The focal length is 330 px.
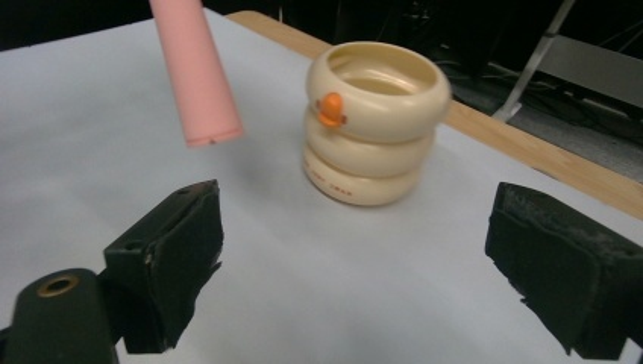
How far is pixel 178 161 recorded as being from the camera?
0.286m

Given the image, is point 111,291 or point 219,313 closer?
point 111,291

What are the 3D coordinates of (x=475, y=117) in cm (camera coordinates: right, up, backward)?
(19.6, 8.1, -41.8)

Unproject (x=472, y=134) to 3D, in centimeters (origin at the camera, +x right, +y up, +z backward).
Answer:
(18.0, 5.6, -39.0)

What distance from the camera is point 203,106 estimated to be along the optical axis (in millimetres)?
154

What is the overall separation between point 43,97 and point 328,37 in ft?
5.025

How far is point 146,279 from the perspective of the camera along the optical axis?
0.202ft

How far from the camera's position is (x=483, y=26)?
1.492 m

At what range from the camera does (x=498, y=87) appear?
70.42 inches

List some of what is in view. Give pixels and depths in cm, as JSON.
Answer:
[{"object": "small orange knob", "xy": [331, 109], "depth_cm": 20.8}]

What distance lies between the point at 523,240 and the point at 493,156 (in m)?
0.285

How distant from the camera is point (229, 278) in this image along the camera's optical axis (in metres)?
0.214

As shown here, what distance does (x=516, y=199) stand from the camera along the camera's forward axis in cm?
8.2

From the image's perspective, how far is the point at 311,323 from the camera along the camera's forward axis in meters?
0.199

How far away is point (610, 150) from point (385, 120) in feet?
5.753

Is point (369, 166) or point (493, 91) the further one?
point (493, 91)

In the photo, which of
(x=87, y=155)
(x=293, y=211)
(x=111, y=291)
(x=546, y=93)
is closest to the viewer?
(x=111, y=291)

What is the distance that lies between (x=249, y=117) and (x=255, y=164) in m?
0.072
